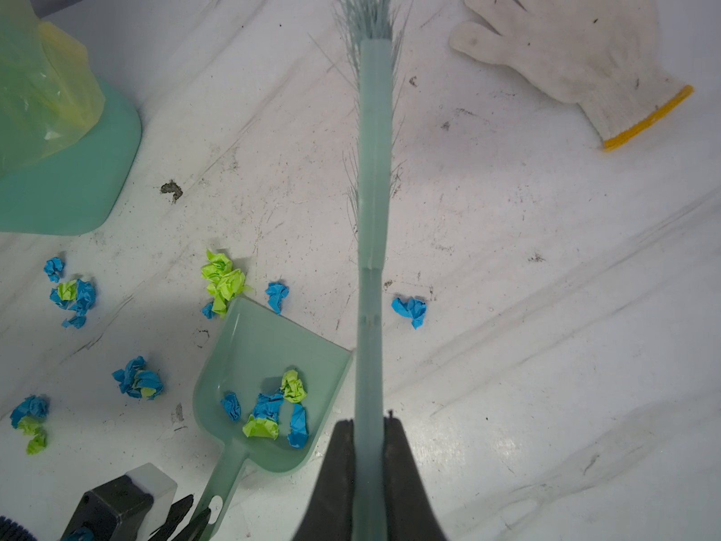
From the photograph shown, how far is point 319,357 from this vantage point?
0.320 m

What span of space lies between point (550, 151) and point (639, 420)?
0.227 meters

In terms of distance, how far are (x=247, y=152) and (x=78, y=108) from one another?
0.496ft

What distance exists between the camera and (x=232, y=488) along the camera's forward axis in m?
0.301

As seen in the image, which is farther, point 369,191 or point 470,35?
point 470,35

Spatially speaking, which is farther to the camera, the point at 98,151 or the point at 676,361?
the point at 98,151

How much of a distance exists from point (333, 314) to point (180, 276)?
19.3cm

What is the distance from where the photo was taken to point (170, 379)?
0.363 m

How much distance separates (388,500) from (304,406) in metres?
0.277

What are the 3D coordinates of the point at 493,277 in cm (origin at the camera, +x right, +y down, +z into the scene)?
(12.4, 0.5, 28.2)

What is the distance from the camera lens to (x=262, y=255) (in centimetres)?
33.8

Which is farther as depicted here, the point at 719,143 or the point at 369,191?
the point at 719,143

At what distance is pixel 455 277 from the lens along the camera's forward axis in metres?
0.290

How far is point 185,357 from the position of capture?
35.9 cm

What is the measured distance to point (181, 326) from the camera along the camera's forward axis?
361 mm

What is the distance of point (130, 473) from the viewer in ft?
0.695

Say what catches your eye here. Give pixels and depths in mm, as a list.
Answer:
- mint brush (373, 163): 90 mm

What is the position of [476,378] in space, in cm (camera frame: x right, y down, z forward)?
(10.8, 9.3, 28.3)
